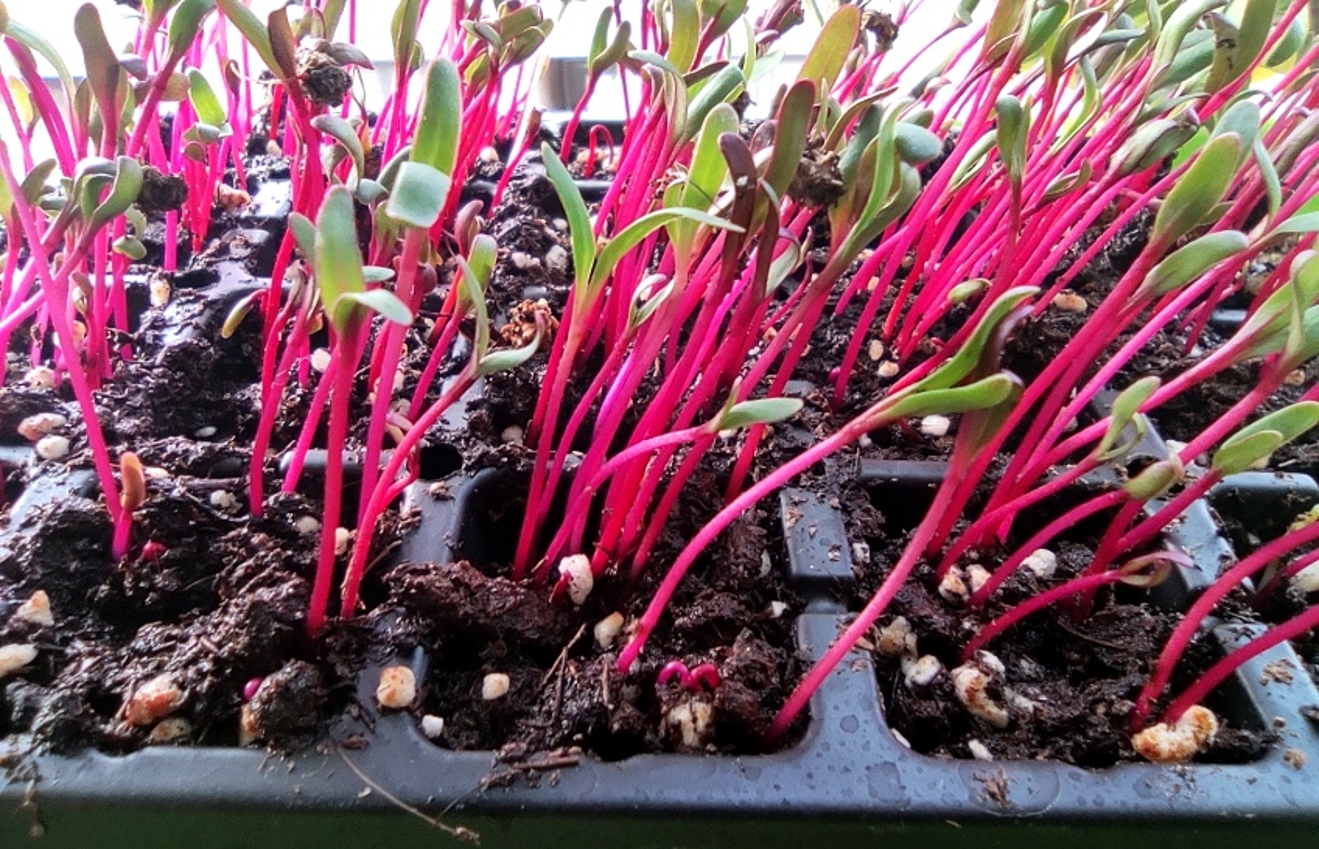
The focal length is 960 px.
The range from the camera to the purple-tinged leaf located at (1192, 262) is 4.2 inches.
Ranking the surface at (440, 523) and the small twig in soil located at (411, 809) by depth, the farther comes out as the surface at (440, 523).
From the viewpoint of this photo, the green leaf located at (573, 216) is 4.0 inches away.
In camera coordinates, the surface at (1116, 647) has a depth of 4.8 inches.
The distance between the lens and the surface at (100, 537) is 4.7 inches.
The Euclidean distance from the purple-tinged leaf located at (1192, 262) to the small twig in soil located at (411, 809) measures 4.0 inches.
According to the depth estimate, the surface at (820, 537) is 4.9 inches from the camera.
